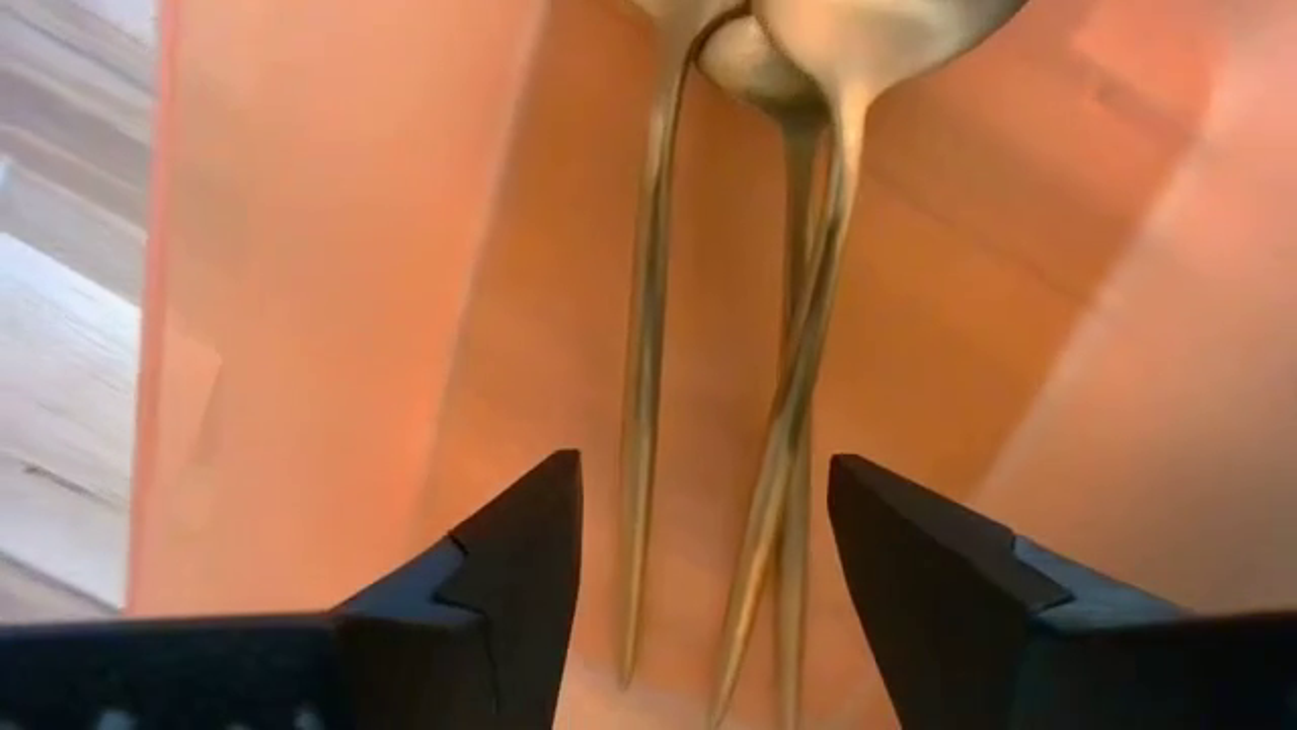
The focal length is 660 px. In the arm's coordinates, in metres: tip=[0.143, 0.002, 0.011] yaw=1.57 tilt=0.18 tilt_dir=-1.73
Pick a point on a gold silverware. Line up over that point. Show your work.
Gold silverware: at (809, 305)
Going straight down, the gripper lands at: (734, 418)
Error right in the picture: about 0.013 m
Error up in the picture: about 0.024 m
Picture right, in the arm's axes = (cos(yaw), sin(yaw)) = (cos(1.57), sin(1.57)) = (0.001, 1.000)
Picture up, in the arm's axes = (-sin(yaw), cos(yaw)) = (-1.000, 0.001)
Move = error right * picture right + error up * picture up = 0.013 * (0.001, 1.000) + 0.024 * (-1.000, 0.001) = (-0.024, 0.013) m
New position = tip + move = (0.143, 0.002) + (-0.024, 0.013) = (0.119, 0.015) m
Length of the move = sqrt((-0.024)^2 + 0.013^2) = 0.027 m
Lined up before moving (within 0.02 m)? 0.027 >= 0.02, so no
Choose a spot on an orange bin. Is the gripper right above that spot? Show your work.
Orange bin: at (325, 264)
Going straight down, the gripper lands at: (734, 418)
Error right in the picture: about -0.083 m
Error up in the picture: about 0.029 m
Picture right, in the arm's axes = (cos(yaw), sin(yaw)) = (cos(1.57), sin(1.57)) = (0.001, 1.000)
Picture up, in the arm's axes = (-sin(yaw), cos(yaw)) = (-1.000, 0.001)
Move = error right * picture right + error up * picture up = -0.083 * (0.001, 1.000) + 0.029 * (-1.000, 0.001) = (-0.029, -0.083) m
New position = tip + move = (0.143, 0.002) + (-0.029, -0.083) = (0.114, -0.081) m
Length of the move = sqrt((-0.029)^2 + (-0.083)^2) = 0.088 m
Lined up (within 0.02 m)? 0.088 >= 0.02, so no
